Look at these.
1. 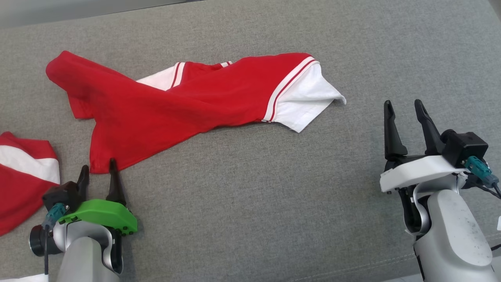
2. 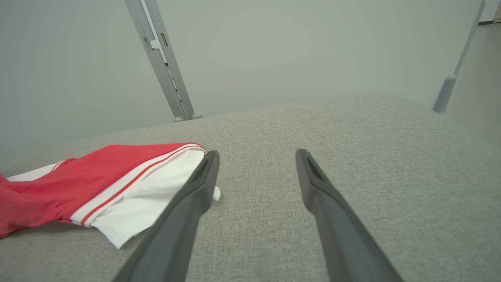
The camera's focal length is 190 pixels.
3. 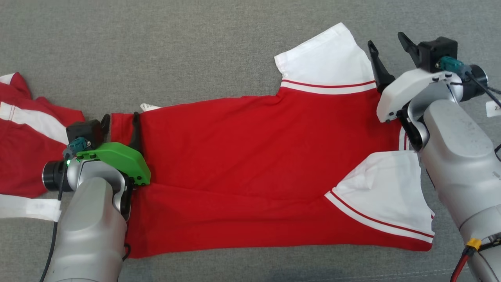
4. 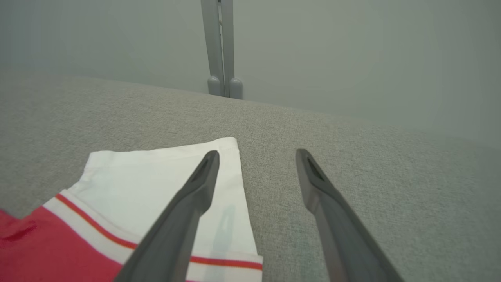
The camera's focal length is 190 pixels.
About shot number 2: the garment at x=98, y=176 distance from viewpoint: 22.4 centimeters
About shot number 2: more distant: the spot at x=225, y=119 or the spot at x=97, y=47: the spot at x=97, y=47
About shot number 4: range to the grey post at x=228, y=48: 51.1 centimeters
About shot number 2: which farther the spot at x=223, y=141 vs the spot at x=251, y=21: the spot at x=251, y=21
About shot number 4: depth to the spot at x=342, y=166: 19.7 centimeters
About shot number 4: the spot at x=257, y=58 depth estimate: 51.4 centimeters
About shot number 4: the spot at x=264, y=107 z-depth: 28.8 centimeters
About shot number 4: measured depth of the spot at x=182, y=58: 55.0 centimeters
